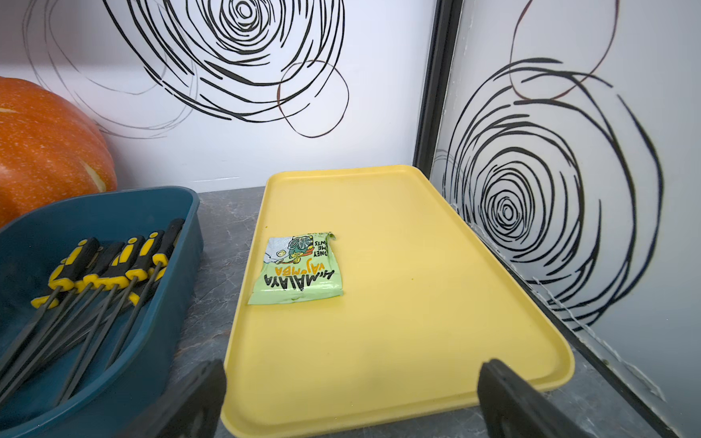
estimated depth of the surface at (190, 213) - 0.274 metres.
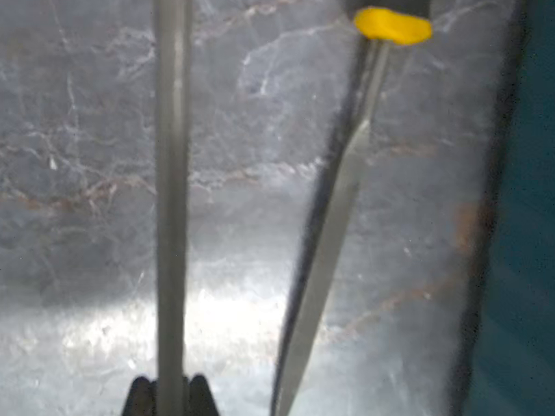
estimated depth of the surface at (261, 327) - 0.139 metres.
